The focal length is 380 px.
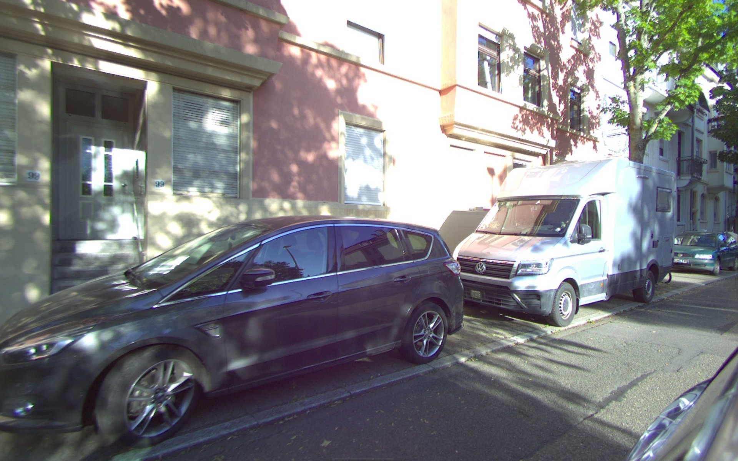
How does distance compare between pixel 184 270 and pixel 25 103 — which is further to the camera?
pixel 25 103

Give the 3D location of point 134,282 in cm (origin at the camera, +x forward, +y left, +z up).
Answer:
(311, 187, -45)

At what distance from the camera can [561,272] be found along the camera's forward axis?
19.6 ft

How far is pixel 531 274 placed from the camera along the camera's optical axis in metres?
5.82

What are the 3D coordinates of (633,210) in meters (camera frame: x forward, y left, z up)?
(7.35, -5.19, 0.28)

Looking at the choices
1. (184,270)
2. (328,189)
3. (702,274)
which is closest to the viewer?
(184,270)

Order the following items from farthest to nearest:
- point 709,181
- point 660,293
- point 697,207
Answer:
point 709,181 > point 697,207 > point 660,293

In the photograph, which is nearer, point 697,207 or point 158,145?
point 158,145

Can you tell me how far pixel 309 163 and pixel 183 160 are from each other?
2.36 m

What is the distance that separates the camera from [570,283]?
6.13 meters

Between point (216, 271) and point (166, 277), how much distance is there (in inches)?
16.2

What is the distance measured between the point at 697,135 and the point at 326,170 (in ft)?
86.9

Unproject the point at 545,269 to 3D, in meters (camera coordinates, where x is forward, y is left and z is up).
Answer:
(5.78, -2.75, -0.63)

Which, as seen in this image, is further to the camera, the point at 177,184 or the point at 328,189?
the point at 328,189

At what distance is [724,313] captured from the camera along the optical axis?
6.83 metres

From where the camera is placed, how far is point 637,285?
7.69m

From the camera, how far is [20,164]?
526 centimetres

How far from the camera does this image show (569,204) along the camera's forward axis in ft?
25.2

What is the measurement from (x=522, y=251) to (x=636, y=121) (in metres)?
7.77

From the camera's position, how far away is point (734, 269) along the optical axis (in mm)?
13878

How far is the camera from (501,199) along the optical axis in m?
7.84

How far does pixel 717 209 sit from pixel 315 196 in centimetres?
3184

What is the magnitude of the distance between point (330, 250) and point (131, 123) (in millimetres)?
6275
